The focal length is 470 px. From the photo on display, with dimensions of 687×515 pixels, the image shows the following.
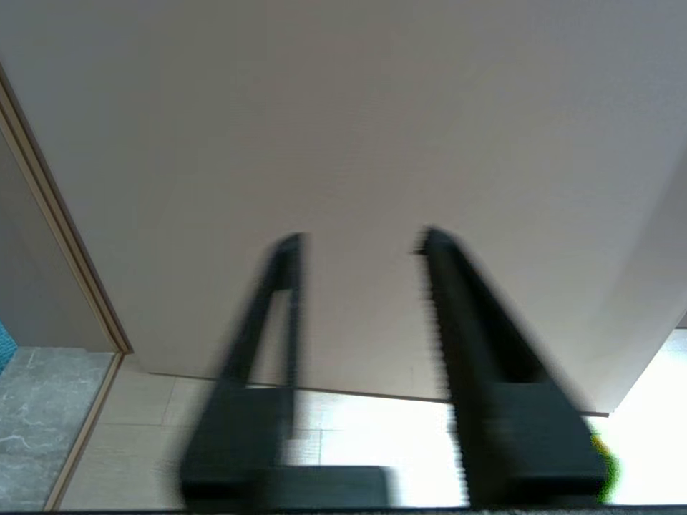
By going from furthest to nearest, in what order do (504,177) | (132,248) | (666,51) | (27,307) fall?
(27,307) → (132,248) → (504,177) → (666,51)

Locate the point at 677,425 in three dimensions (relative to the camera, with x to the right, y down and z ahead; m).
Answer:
(0.629, 0.318, 0.895)

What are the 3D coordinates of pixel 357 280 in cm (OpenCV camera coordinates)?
(2.0, 3.6, 72.2)

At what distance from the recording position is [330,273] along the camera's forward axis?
0.72m

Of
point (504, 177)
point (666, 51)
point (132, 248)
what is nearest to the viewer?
point (666, 51)

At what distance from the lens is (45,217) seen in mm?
707

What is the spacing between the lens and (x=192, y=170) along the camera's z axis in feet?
2.02

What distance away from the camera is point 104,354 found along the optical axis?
950mm

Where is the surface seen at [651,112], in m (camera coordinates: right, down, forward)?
(0.337, -0.159, 0.525)

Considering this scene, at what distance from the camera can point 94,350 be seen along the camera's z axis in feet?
3.13

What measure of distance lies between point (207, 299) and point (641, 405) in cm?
85.3

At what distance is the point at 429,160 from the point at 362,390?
0.51 metres

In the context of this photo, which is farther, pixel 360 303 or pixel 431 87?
pixel 360 303

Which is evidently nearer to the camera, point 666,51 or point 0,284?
point 666,51

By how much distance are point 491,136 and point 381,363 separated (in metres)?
0.46

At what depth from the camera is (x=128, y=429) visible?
2.798 ft

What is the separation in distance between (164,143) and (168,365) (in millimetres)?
508

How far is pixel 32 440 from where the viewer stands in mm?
813

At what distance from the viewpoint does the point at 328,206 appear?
2.091 ft

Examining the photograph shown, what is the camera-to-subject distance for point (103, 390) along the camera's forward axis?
0.90 meters

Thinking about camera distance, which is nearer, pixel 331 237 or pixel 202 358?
pixel 331 237

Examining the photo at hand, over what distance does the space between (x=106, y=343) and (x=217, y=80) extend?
0.65 m

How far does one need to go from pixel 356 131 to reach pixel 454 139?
0.383 feet
